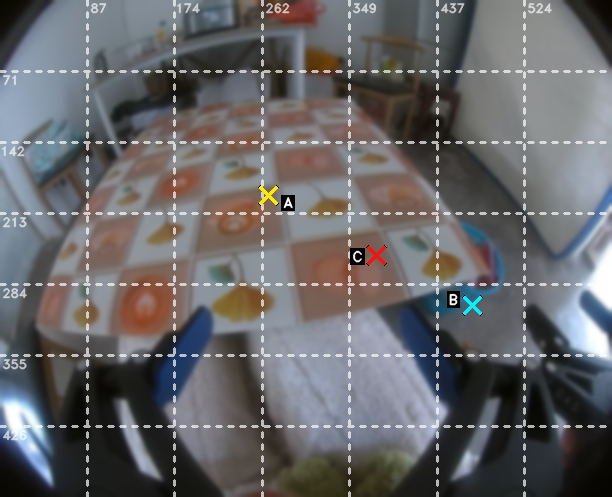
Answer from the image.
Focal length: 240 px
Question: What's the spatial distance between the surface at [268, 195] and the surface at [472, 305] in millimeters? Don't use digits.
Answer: Seven hundred ninety-nine millimetres.

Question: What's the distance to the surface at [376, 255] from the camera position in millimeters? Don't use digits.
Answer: Two hundred twenty-two millimetres.

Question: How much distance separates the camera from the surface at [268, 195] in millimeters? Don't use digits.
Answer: Two hundred eighty-two millimetres.

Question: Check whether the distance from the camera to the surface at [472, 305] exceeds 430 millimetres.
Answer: Yes.

